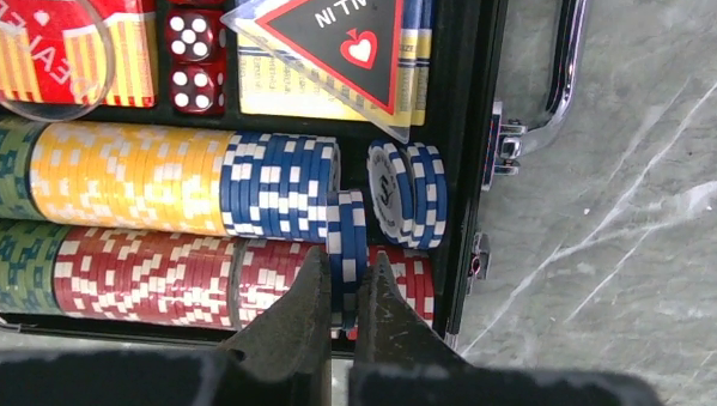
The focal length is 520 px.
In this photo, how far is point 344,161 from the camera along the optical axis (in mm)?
195

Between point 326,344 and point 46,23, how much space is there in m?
0.160

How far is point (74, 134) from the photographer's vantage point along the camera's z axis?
7.31 inches

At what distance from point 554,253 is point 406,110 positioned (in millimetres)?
107

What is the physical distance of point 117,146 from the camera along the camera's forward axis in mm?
183

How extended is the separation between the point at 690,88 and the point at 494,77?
0.298ft

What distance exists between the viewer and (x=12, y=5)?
0.175 m

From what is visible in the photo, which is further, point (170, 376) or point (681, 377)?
point (681, 377)

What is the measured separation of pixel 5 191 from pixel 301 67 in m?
0.113

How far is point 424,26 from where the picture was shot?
0.549ft

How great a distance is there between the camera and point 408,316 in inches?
3.77

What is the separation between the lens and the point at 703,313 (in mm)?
237

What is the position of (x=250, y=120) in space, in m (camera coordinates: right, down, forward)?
(-0.039, -0.030, 0.190)

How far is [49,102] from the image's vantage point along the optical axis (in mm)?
188

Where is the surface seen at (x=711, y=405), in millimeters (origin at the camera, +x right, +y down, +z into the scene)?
(184, 105, 259)

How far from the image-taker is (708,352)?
24.6cm

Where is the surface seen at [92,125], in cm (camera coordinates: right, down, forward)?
(-9.6, -2.8, 19.1)

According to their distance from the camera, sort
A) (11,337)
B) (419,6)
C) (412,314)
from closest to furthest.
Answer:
(412,314)
(419,6)
(11,337)

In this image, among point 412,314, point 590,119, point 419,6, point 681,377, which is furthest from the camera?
point 681,377

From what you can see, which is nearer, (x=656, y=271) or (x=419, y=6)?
(x=419, y=6)

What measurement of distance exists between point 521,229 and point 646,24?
0.311 ft

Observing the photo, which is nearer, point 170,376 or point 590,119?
point 170,376
